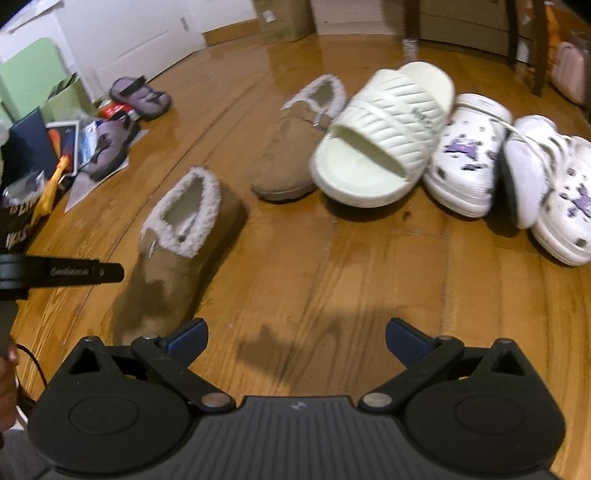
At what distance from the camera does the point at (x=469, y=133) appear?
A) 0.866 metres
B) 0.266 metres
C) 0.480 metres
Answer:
B) 0.266 metres
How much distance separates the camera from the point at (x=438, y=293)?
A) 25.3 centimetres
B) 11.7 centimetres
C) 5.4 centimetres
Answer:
A) 25.3 centimetres
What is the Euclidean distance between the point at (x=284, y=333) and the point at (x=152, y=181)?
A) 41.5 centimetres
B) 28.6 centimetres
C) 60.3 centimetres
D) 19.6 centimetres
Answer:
A) 41.5 centimetres
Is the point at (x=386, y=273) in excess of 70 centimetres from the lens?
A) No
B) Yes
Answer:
A) No
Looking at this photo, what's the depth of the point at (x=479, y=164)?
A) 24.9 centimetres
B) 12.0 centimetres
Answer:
A) 24.9 centimetres
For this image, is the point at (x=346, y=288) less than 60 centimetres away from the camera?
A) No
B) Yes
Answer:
B) Yes
